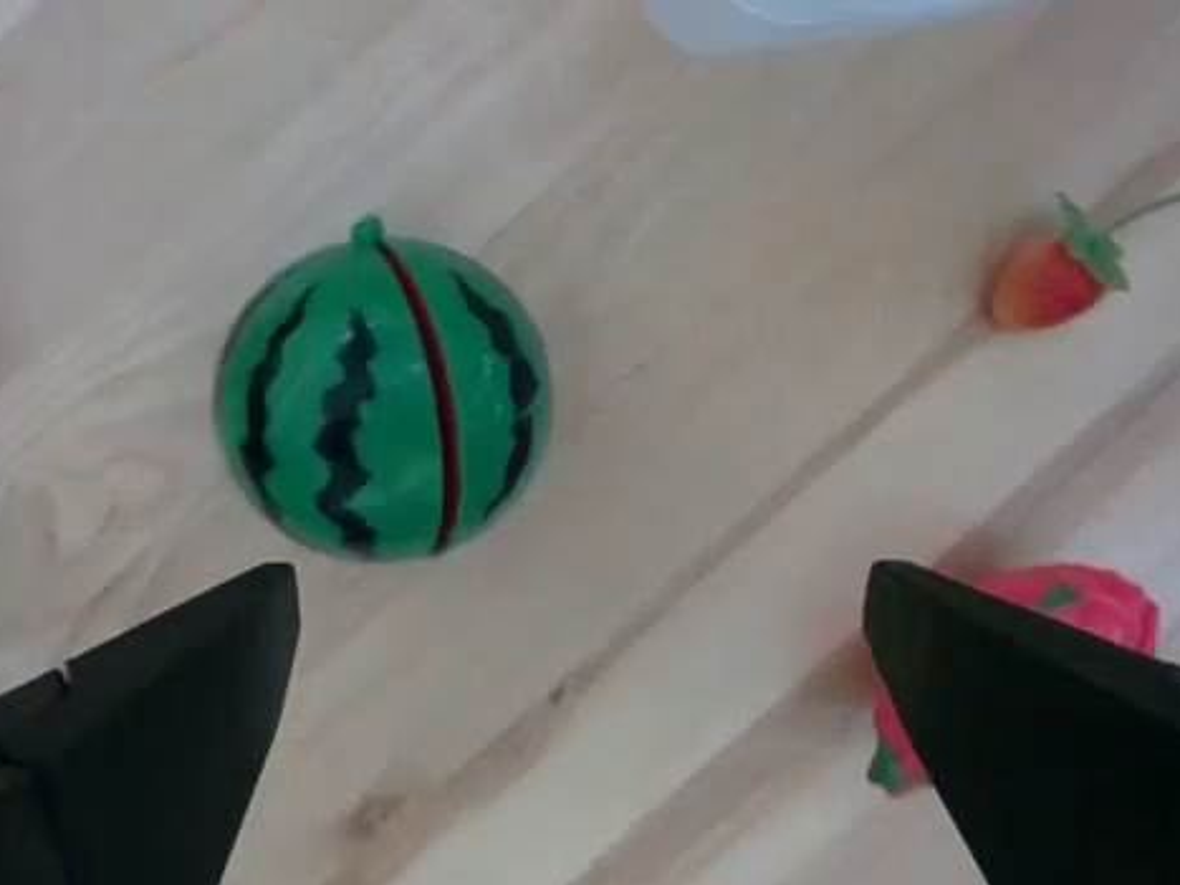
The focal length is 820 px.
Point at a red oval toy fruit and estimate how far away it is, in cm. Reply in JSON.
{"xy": [1082, 595], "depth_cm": 18.9}
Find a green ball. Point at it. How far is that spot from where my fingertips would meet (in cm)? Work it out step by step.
Where the fingertips would meet: at (590, 607), depth ≈ 11.0 cm
Green ball: at (382, 380), depth ≈ 13.0 cm
Forward = object depth - fingertip depth = 13.0 - 11.0 = 2.0 cm
Right of the fingertips ≈ -3.1 cm
Down from the fingertips ≈ -3.2 cm
Total distance = √(forward² + right² + down²) = √(2.0² + (-3.1)² + (-3.2)²) = 4.9 cm
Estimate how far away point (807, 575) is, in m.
0.21
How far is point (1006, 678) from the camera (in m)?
0.08
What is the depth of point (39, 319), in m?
0.17
